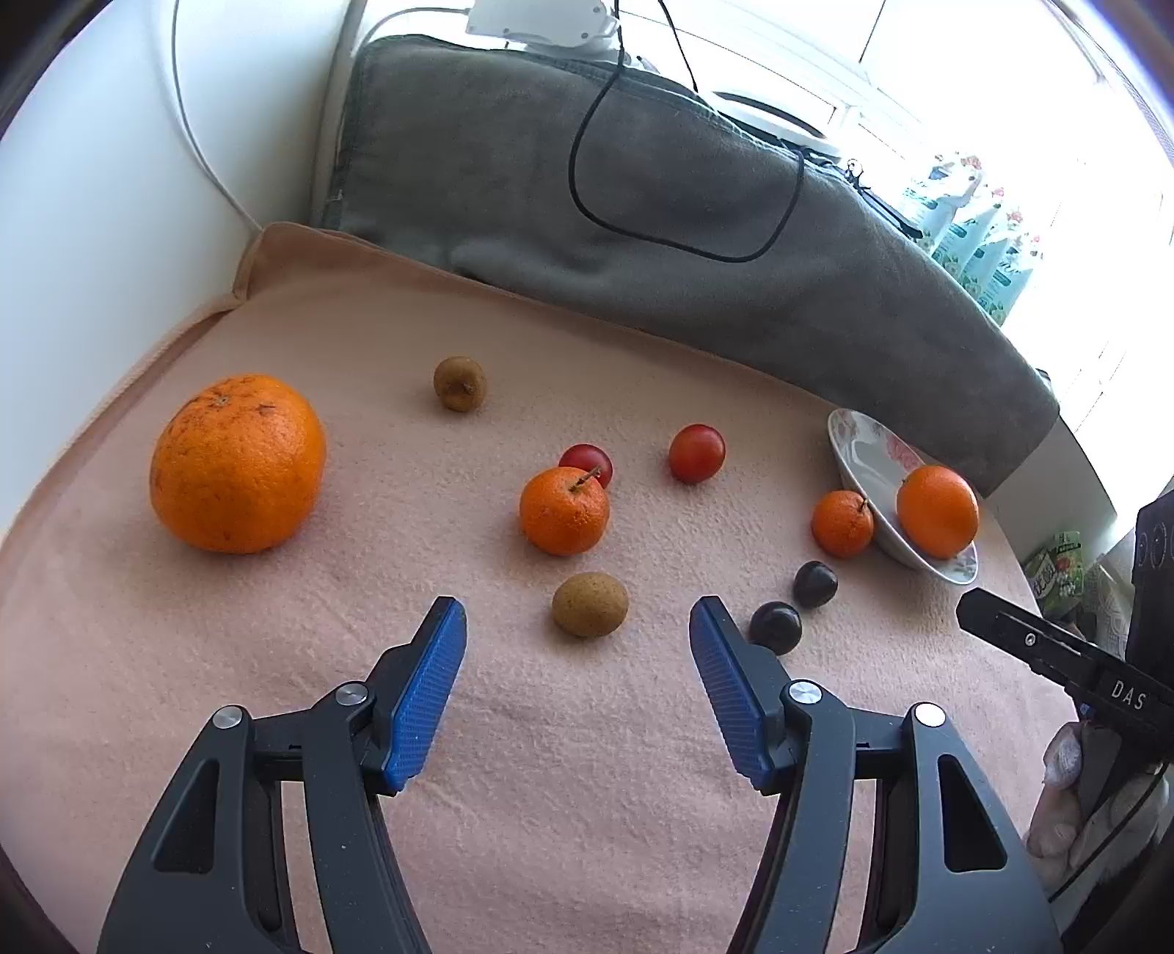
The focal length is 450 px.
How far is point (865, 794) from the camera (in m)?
0.137
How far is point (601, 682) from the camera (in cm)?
15.2
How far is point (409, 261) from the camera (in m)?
0.284
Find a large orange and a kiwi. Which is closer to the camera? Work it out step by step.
Large orange: at (238, 461), depth ≈ 11.1 cm
Kiwi: at (458, 379), depth ≈ 21.4 cm
Compare the depths: 11.1 < 21.4
Answer: large orange
